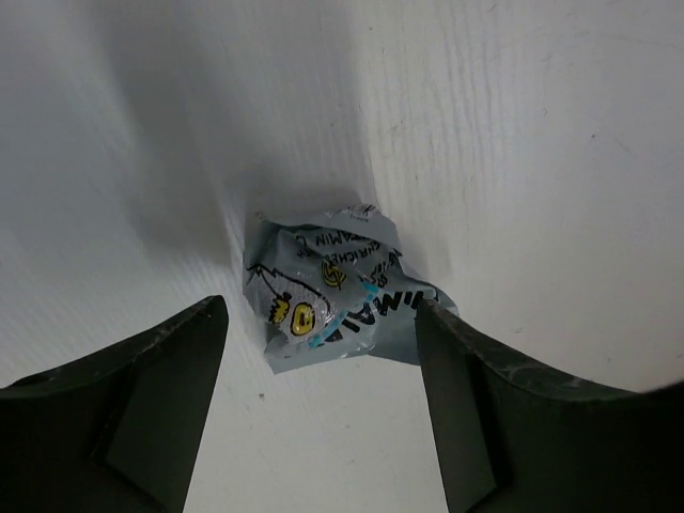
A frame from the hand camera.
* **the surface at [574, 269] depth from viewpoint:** 7.8 in.
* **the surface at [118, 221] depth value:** 5.7 in.
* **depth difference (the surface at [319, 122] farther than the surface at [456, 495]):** 1.6 in.
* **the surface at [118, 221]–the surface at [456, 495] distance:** 5.3 in.
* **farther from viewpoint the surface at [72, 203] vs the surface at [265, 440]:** The surface at [265, 440].
